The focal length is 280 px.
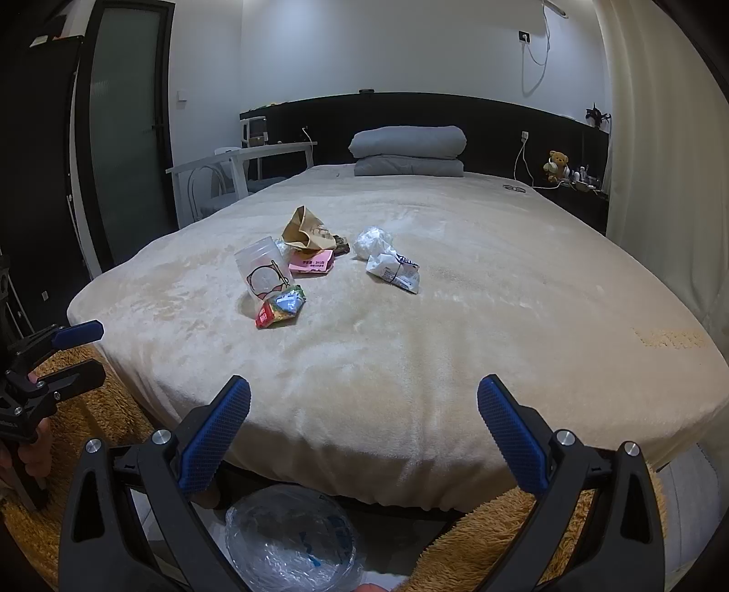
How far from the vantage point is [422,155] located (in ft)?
4.603

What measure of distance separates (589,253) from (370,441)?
69.7 centimetres

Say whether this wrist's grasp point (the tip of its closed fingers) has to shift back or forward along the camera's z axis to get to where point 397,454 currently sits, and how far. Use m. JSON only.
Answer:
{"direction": "forward", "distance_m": 0.090}

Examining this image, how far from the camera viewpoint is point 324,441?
0.764 feet

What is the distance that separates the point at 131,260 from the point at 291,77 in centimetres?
201.1

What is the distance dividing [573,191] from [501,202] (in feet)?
3.460

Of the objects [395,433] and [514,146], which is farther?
[514,146]

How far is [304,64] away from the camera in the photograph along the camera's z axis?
1.580 meters

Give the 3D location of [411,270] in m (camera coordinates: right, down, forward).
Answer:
(0.070, -0.043, 0.381)

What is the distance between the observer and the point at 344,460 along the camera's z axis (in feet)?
0.768

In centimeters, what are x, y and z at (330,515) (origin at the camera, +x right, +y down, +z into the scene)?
(-6.6, 47.2, 48.4)

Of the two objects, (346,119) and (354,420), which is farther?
(346,119)

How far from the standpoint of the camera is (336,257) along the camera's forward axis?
47.0 cm

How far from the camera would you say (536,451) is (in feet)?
0.201

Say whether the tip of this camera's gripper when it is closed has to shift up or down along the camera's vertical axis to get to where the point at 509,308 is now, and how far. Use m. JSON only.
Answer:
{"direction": "up", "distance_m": 0.028}

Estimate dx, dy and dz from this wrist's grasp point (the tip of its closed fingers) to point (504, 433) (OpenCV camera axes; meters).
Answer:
(0.050, 0.010, -0.047)

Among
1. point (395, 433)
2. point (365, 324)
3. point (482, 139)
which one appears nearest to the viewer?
point (395, 433)

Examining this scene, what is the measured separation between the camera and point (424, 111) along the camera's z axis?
1.598 meters

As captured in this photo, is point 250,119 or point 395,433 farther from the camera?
point 250,119

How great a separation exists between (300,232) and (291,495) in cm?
49.3

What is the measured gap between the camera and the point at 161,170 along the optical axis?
4.156 feet

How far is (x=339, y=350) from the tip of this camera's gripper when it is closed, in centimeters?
17.4

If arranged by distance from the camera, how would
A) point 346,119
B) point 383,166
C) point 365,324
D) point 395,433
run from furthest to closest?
point 346,119
point 383,166
point 365,324
point 395,433

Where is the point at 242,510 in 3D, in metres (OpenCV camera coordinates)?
(-0.221, 0.391, 0.381)

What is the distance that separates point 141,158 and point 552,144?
107.43 inches

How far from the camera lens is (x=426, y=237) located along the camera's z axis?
1.782ft

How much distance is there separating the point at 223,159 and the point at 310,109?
3.411ft
